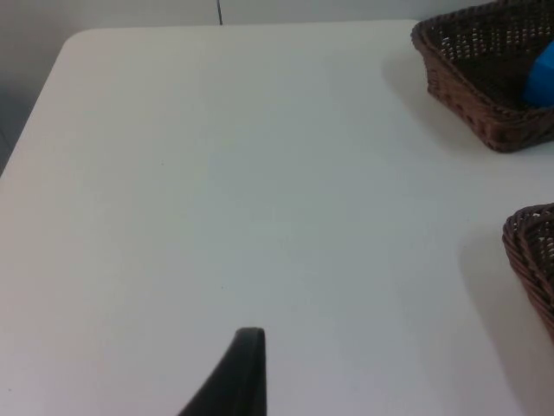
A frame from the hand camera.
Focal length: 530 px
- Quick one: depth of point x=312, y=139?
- Around 59.0 centimetres.
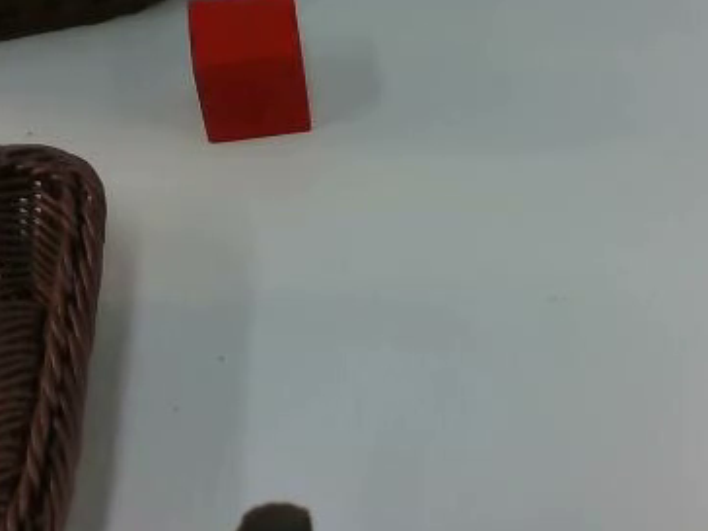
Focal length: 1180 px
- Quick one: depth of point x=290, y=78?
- Around 53.5 centimetres.
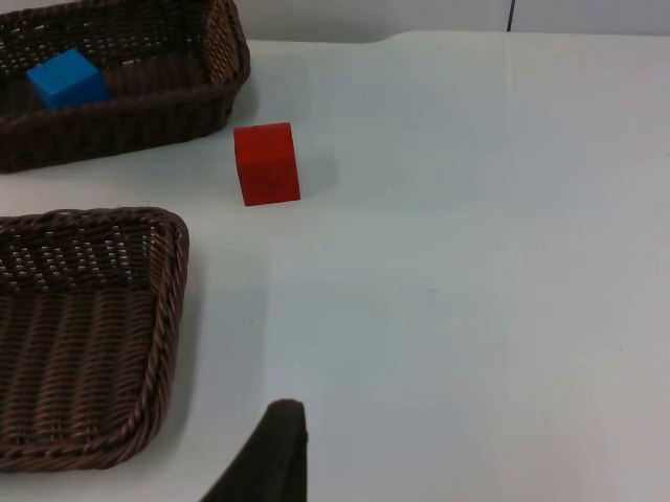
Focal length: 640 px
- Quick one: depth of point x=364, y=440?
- Around 41.1 centimetres.
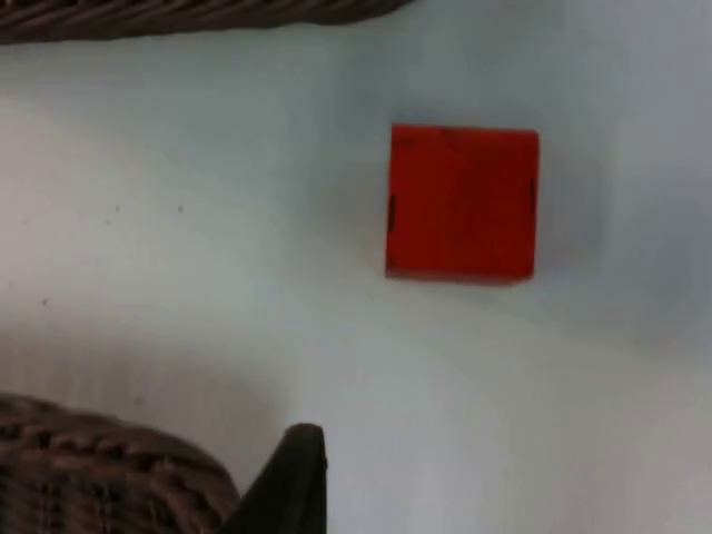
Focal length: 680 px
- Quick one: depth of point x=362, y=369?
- Around 27.4 centimetres.
